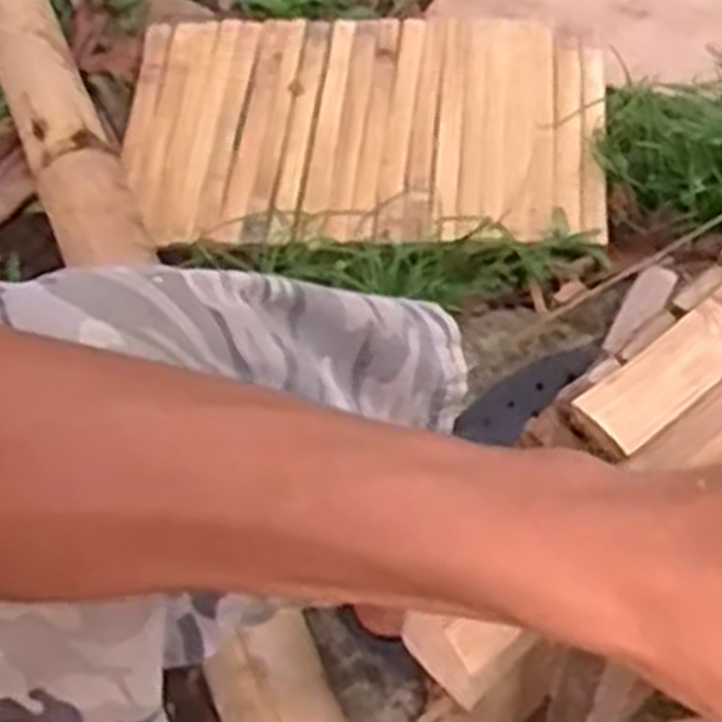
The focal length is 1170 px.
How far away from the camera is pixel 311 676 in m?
0.785

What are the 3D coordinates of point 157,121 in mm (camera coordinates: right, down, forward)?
(-196, -232, 1128)

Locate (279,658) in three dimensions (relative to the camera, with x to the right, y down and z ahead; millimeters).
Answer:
(-51, 189, 788)

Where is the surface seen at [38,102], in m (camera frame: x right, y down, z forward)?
(-0.297, -0.240, 1.088)

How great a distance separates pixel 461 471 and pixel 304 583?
0.167 ft

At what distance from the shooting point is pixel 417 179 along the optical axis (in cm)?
107.6

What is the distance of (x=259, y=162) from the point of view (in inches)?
43.42

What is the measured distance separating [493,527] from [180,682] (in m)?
0.586

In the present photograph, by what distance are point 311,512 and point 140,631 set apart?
0.125 m

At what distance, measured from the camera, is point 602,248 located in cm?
101.4

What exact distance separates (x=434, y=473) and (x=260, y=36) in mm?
945

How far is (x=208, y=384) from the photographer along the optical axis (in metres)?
0.331

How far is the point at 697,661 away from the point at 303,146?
2.876 ft

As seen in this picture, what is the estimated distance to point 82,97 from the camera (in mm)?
1100

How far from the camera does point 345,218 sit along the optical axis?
1.026 metres

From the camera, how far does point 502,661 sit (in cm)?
40.8

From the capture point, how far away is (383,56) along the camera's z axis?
1148 mm
